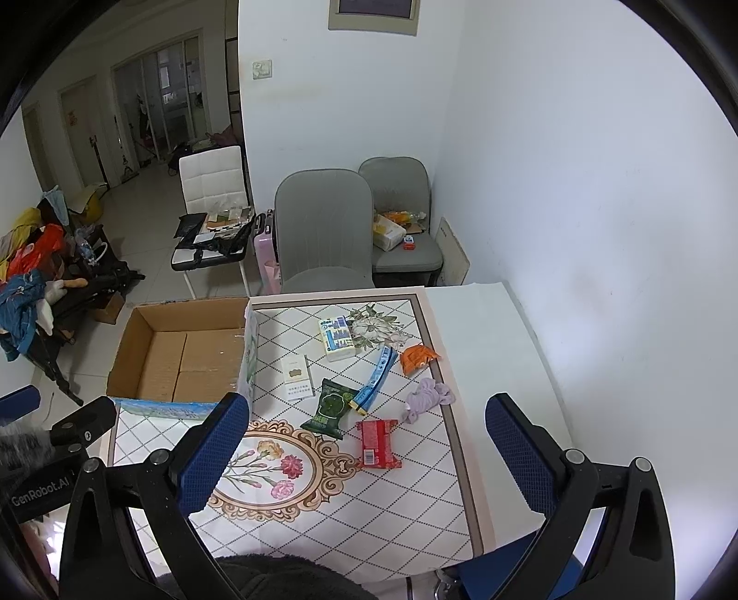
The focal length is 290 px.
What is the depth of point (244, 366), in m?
0.506
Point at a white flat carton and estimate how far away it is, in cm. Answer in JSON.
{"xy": [297, 375], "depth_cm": 59.5}
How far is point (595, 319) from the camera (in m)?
0.498
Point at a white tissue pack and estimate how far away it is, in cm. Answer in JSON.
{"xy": [338, 338], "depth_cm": 62.4}
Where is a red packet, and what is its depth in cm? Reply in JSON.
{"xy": [376, 443], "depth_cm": 50.5}
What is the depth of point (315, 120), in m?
1.103
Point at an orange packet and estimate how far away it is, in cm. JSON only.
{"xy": [416, 358], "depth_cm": 60.8}
